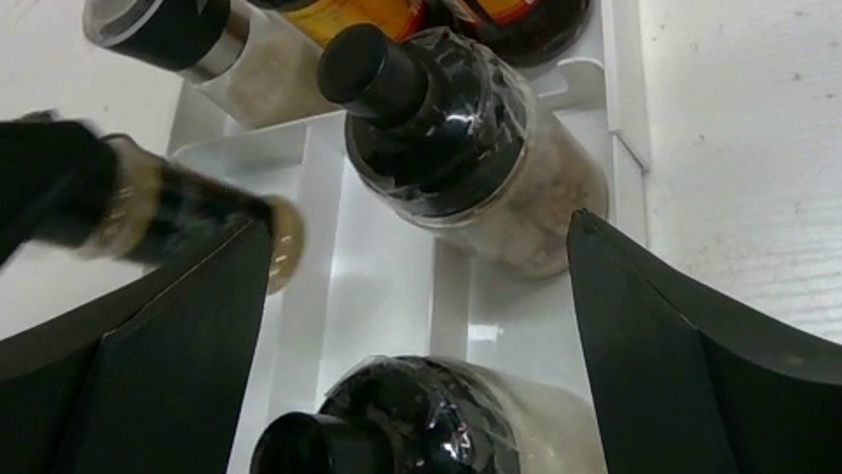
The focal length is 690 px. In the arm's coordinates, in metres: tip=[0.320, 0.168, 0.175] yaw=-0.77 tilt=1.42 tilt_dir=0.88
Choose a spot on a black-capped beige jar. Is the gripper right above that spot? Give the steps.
Black-capped beige jar: at (404, 469)
Spot straight below the gripper: (633, 363)
Error right in the picture ≈ -0.025 m
Error up in the picture ≈ -0.044 m
Picture right, in the arm's axes = (cos(yaw), sin(yaw)) = (cos(-0.77), sin(-0.77)) = (0.718, -0.696)
Picture up, in the arm's axes = (-sin(yaw), cos(yaw)) = (0.696, 0.718)
Move = error right × picture right + error up × picture up = -0.025 × (0.718, -0.696) + (-0.044) × (0.696, 0.718) = (-0.049, -0.014) m
Goal = tip + move = (0.320, 0.168) + (-0.049, -0.014) = (0.271, 0.154) m
Length of the move = √((-0.049)² + (-0.014)²) = 0.051 m
Lined up (within 0.02 m)? 0.051 ≥ 0.02, so no
